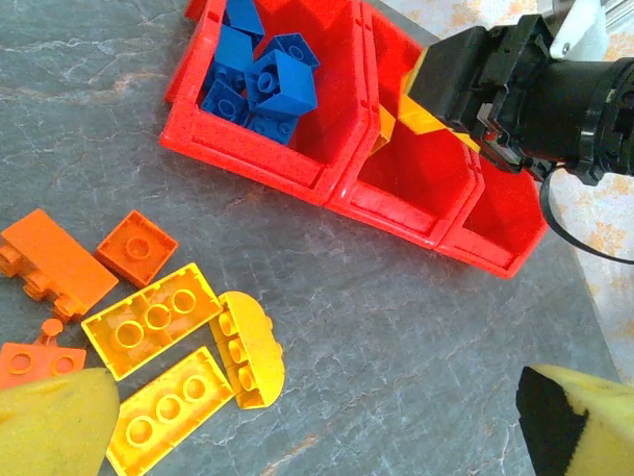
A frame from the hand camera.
### Depth of pixel (348, 344) from the viewer? Report lengths in millimetres. Roughly is fine.
~301 mm

### Determine whether pixel (251, 19) is positioned farther from the camera than pixel (601, 133).
yes

### How far off is pixel (527, 233) from whoever took this picture? Report lengths in millimetres. Roughly is fine.
~414 mm

### Estimate the camera's range to pixel (258, 96). Report lengths in millimetres. Roughly is fine.
~285 mm

### I'd like the distance from the camera to pixel (415, 332). Report lengths in millimetres. Roughly is fine.
~349 mm

### Estimate the camera's range to pixel (429, 411). Report lengths in millimetres. Roughly is fine.
~325 mm

